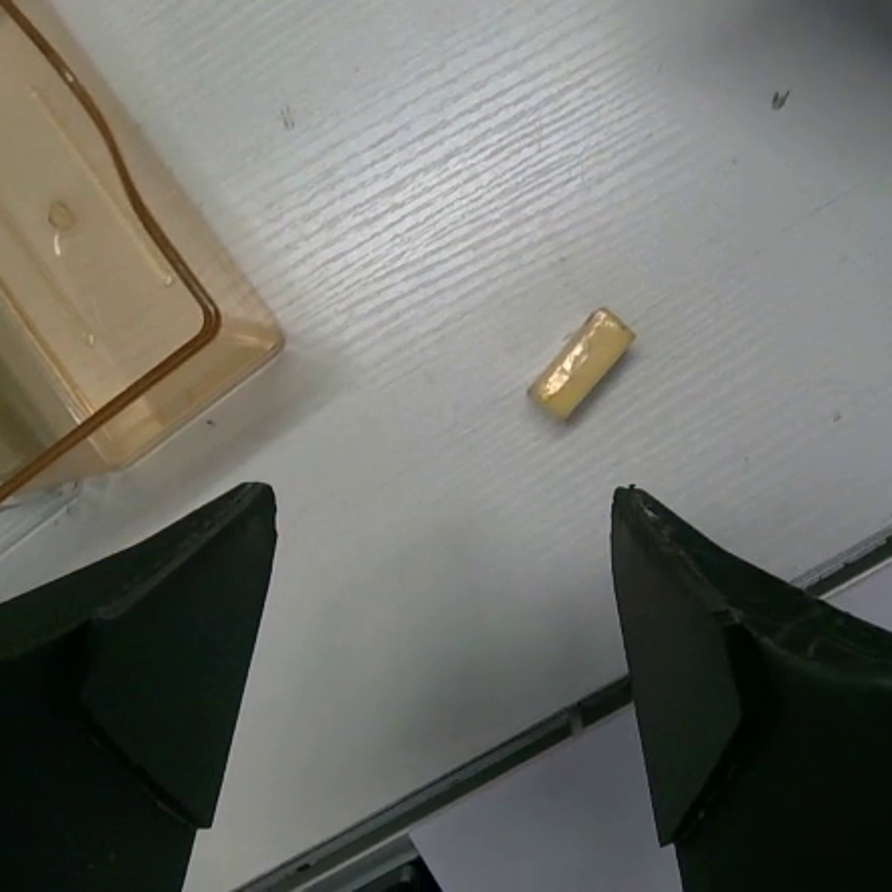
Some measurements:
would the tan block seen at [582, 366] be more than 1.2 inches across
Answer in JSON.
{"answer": false}
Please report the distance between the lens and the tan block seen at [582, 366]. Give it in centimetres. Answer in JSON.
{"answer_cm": 22}
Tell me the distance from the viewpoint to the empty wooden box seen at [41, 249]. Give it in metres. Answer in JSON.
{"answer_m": 0.25}
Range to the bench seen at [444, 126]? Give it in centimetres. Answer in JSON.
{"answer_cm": 24}
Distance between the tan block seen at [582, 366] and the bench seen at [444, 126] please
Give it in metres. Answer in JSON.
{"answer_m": 0.09}
